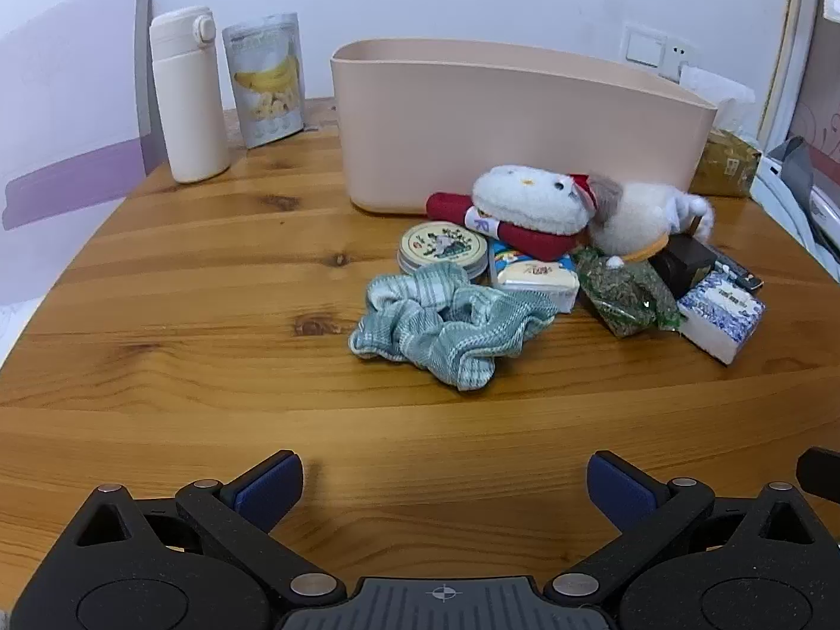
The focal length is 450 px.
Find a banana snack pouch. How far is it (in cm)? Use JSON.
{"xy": [266, 78], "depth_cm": 40.5}
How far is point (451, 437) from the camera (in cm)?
18.8
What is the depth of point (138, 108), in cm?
47.9
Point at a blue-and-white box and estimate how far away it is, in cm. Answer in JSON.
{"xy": [722, 315], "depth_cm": 22.5}
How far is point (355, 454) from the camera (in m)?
0.178
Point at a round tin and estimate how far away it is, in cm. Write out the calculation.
Pixel: (443, 246)
Edges: (399, 244), (486, 253)
Size in pixels = sqrt((486 - 399)^2 + (253 - 244)^2) = 87 px
Physical size ≈ 5.1 cm
Distance from the camera = focal length * physical size / size in pixels = 450 * 5.1 / 87 = 26.4 cm
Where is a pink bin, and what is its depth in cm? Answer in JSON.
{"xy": [506, 125], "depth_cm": 25.6}
